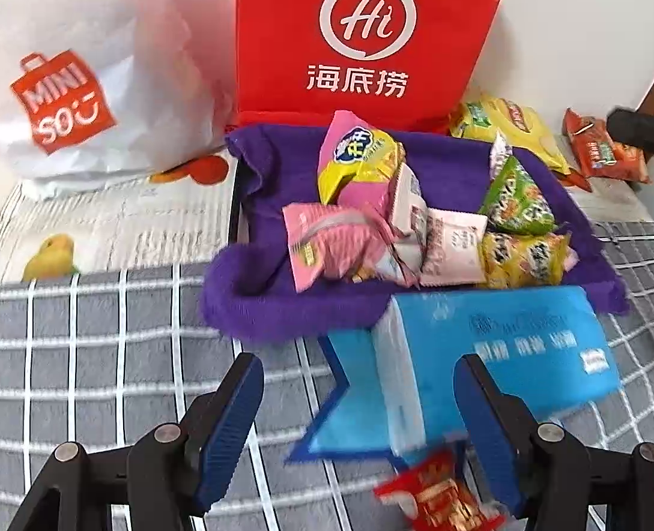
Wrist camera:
Straight-line distance, the small red foil snack packet @ (447, 515) to the point at (561, 80): 57.3 centimetres.
The small red foil snack packet @ (447, 515) has a depth from the camera of 15.9 centimetres.
The camera sees the point at (594, 146) at a depth of 42.9 centimetres.
